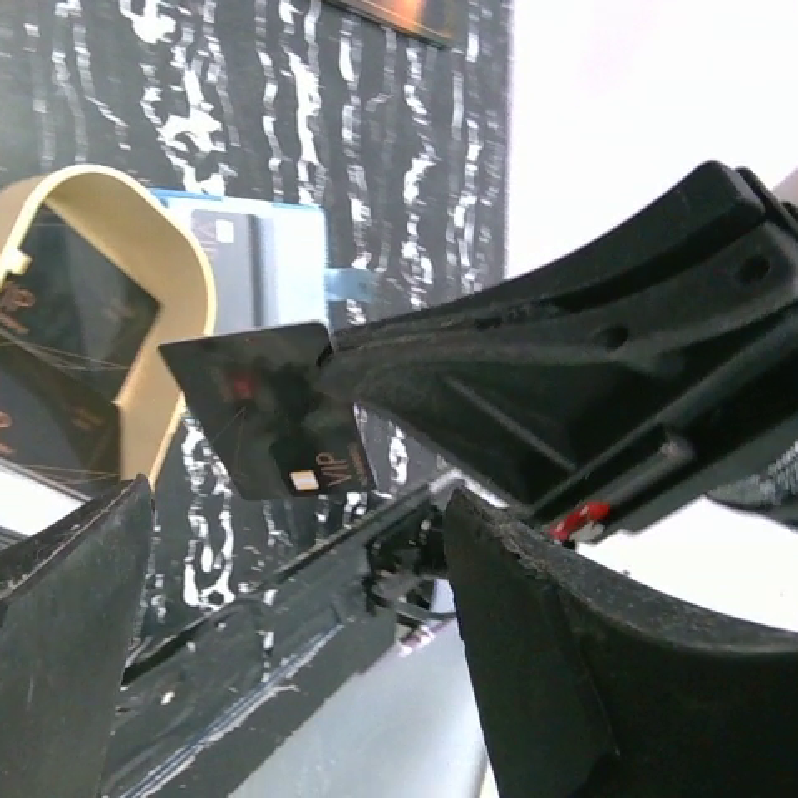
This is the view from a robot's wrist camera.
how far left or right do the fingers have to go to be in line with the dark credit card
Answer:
1.0 cm left
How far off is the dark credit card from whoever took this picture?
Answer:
21.5 cm
